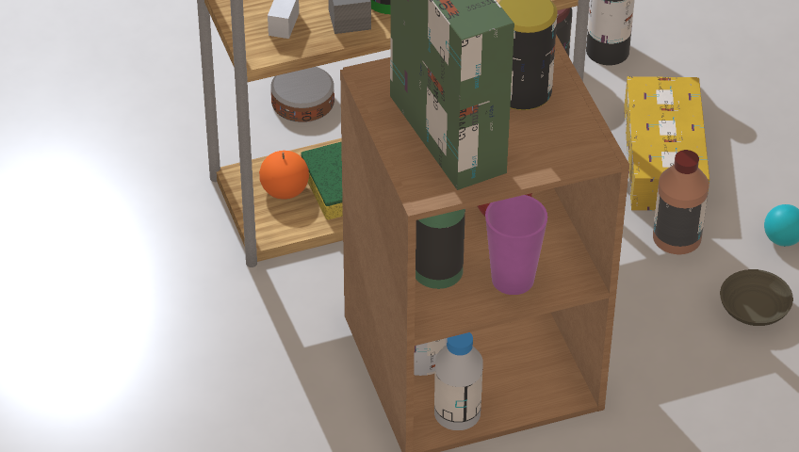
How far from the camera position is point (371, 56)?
3344mm

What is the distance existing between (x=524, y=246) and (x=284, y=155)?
0.510 metres

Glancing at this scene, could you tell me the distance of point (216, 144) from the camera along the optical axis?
312.5 centimetres

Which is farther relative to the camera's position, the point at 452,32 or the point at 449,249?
the point at 449,249

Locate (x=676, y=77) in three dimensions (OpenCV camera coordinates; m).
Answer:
(0.369, -0.197, 3.229)

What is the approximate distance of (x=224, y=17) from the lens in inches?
114.32

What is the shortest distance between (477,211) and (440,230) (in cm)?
16.3

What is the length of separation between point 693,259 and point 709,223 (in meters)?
0.068

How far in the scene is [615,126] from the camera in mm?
3248

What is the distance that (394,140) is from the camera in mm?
2634

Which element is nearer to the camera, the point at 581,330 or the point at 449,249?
the point at 449,249

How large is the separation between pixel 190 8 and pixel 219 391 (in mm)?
705

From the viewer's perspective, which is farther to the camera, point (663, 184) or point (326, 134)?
point (326, 134)

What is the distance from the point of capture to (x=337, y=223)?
3095mm

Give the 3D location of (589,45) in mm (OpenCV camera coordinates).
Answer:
(261, -248, 3330)

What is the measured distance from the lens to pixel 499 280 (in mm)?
2738

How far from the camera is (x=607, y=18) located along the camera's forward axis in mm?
3272
